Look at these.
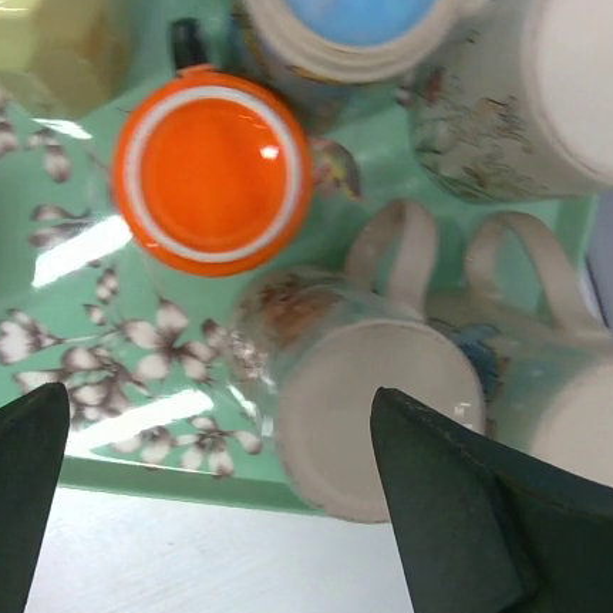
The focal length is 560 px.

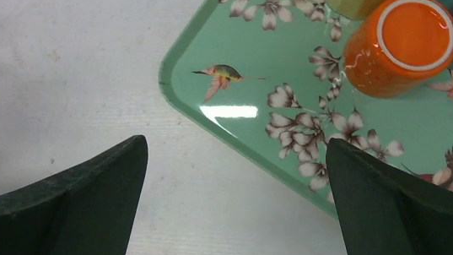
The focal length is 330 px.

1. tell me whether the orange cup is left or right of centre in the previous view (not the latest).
Left
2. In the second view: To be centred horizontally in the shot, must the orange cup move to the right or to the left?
Left
